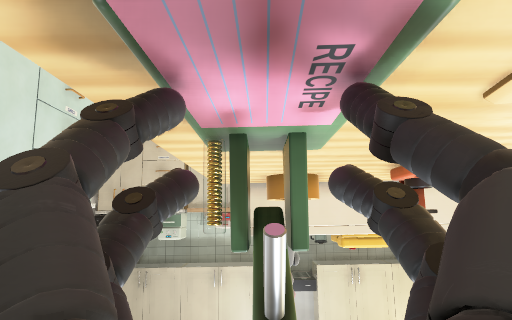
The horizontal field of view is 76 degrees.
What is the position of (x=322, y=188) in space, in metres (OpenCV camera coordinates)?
(0.170, 0.073, 0.840)

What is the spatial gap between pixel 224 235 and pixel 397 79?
391.0cm

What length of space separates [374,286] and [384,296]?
0.143 metres

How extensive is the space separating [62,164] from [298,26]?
6.9 cm

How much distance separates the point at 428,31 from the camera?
0.099 meters

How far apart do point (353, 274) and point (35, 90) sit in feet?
10.758

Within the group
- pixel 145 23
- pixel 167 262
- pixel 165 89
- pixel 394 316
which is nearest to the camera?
pixel 145 23

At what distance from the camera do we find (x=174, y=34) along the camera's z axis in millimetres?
93

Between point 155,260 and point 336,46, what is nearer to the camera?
point 336,46

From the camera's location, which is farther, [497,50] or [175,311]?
[175,311]

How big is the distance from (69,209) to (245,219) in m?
0.157

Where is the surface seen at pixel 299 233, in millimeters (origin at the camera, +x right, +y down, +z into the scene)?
(29, 48, 216)

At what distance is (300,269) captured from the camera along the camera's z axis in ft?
12.728

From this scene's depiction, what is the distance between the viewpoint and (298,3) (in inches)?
3.16

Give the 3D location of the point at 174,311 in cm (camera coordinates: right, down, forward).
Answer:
(-86.9, 161.6, 350.9)

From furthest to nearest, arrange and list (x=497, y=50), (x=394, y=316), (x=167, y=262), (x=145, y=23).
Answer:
1. (x=167, y=262)
2. (x=394, y=316)
3. (x=497, y=50)
4. (x=145, y=23)

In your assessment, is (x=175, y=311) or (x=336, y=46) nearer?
(x=336, y=46)

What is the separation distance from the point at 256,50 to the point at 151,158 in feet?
11.744

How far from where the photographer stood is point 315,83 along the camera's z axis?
0.427 ft

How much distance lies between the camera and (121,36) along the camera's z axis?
99mm

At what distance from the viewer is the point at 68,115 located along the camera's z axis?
1.911 metres

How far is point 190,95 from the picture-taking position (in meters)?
0.141

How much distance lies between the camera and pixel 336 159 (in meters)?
0.476
